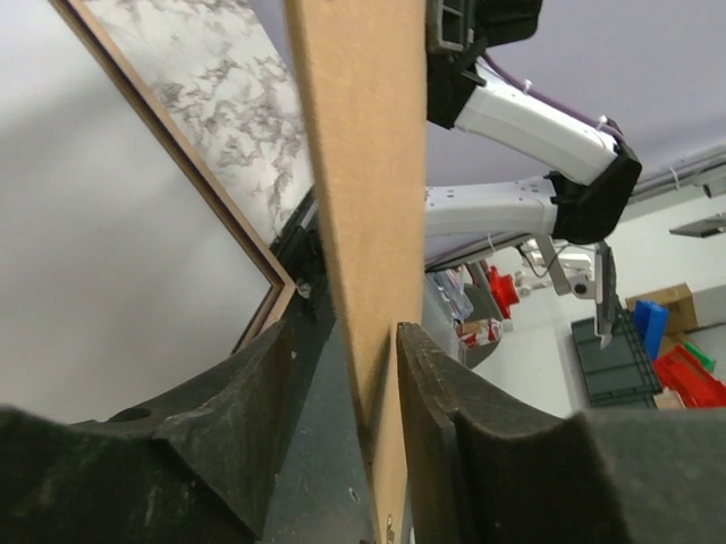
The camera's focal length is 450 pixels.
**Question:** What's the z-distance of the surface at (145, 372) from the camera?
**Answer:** ~36.6 centimeters

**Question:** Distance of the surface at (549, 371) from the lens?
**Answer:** ~259.4 centimeters

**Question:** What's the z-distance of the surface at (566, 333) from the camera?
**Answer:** ~272.0 centimeters

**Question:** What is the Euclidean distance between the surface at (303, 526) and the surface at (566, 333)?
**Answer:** ~260.7 centimeters

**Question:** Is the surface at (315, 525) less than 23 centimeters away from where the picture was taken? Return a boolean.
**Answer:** false

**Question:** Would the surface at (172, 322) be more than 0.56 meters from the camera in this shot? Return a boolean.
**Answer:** false

